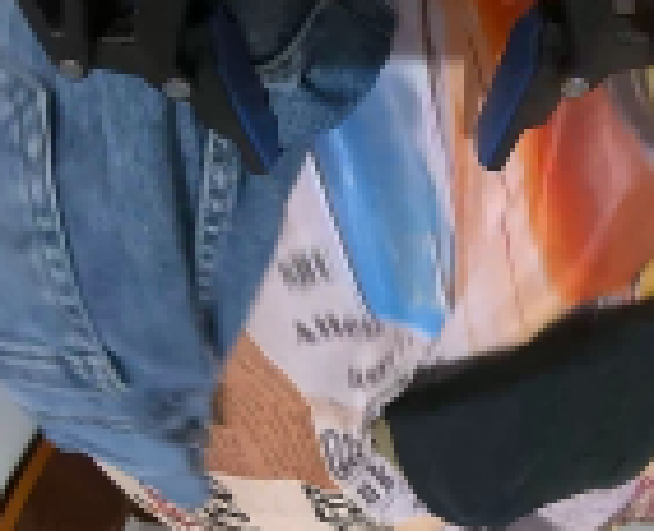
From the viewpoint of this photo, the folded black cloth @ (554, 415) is 21.0 cm away.
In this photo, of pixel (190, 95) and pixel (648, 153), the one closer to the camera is pixel (190, 95).
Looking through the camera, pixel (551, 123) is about 14.0 cm away.
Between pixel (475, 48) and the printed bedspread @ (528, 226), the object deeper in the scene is the printed bedspread @ (528, 226).
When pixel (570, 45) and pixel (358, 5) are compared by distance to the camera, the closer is pixel (570, 45).
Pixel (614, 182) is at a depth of 14.6 cm.
